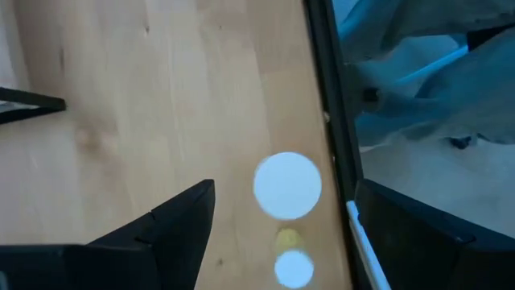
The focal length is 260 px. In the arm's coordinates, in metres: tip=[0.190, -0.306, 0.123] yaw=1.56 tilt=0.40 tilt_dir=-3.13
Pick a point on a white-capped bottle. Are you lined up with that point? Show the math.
White-capped bottle: pixel (287, 185)
Where the gripper would land: (276, 181)
Offset right in the picture ≈ 0.007 m
Offset up in the picture ≈ -0.003 m
Picture right, in the arm's axes = (cos(yaw), sin(yaw)) = (cos(1.56), sin(1.56)) = (0.011, 1.000)
Picture up, in the arm's axes = (-sin(yaw), cos(yaw)) = (-1.000, 0.011)
Move = offset right × picture right + offset up × picture up = 0.007 × (0.011, 1.000) + (-0.003) × (-1.000, 0.011) = (0.003, 0.007) m
Target = tip + move = (0.190, -0.306) + (0.003, 0.007) = (0.193, -0.299) m
Distance to move = √(0.003² + 0.007²) = 0.008 m
Lined up (within 0.02 m)? 0.008 < 0.02, so yes
